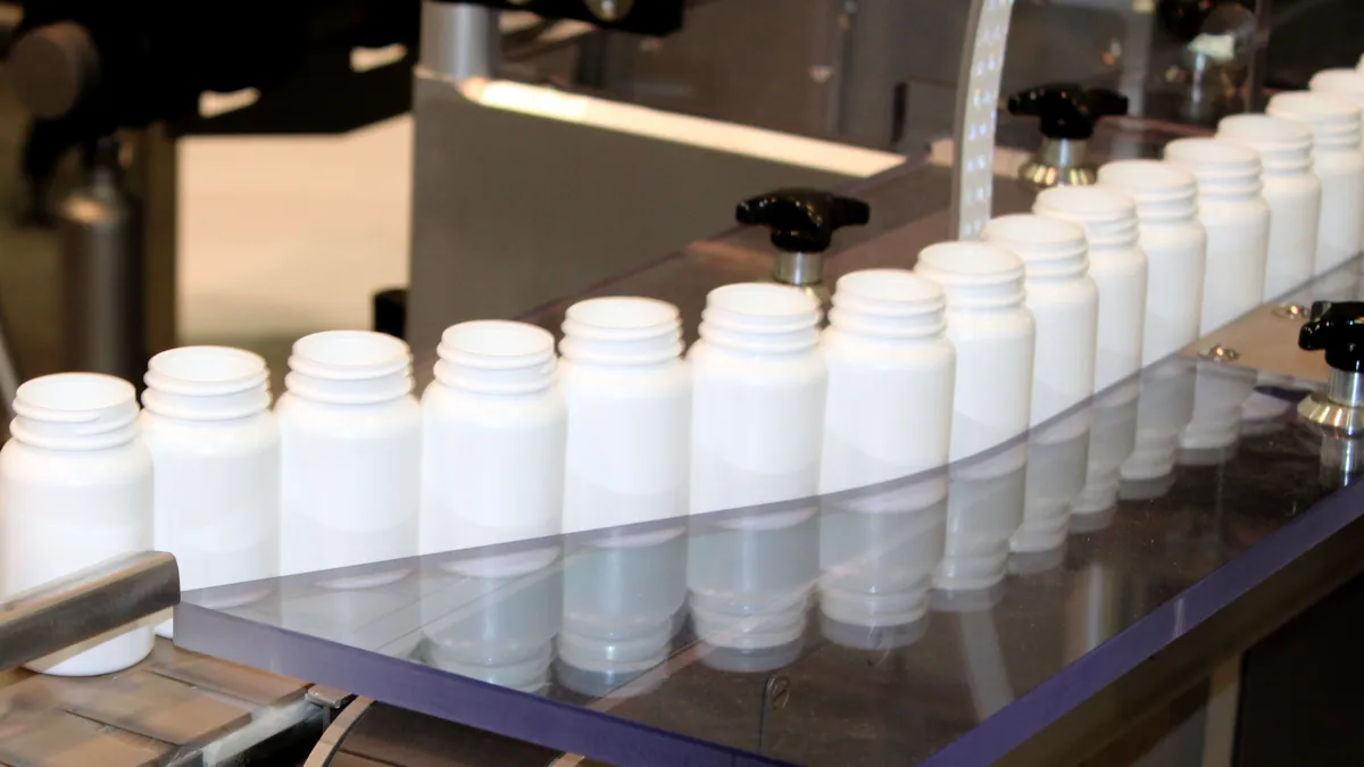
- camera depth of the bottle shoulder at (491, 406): 0.972 metres.
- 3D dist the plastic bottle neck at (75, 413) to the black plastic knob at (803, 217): 0.404 metres.
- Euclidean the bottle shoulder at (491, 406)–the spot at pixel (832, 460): 0.141 metres.
